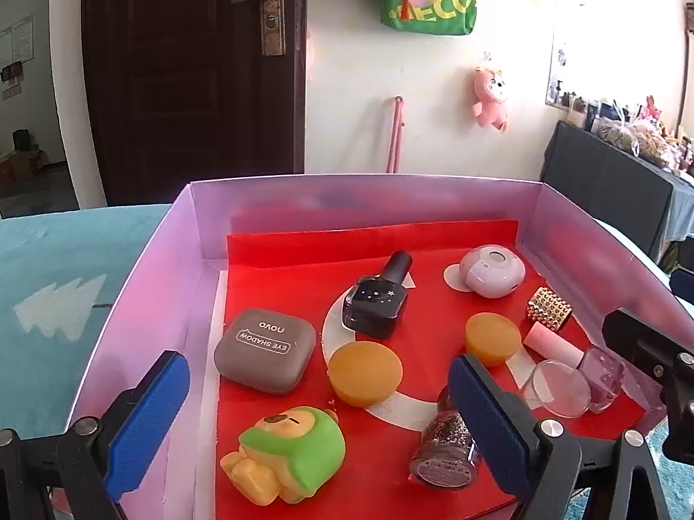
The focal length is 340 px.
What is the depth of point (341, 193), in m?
0.240
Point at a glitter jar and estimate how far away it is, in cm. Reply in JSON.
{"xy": [442, 451], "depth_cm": 11.0}
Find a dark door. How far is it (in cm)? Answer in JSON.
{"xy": [189, 51], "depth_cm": 73.9}
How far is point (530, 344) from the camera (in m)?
0.177
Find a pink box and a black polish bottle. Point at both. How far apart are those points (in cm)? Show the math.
Pink box: at (140, 296), depth ≈ 14.1 cm
Black polish bottle: at (377, 304), depth ≈ 19.3 cm
Offset in the image plane ≈ 11.8 cm
Depth offset = 19.3 − 14.1 = 5.2 cm
Straight-line distance = √(offset in the image plane² + depth offset²) = √(11.8² + 5.2²) = 12.9 cm
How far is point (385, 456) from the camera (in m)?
0.134
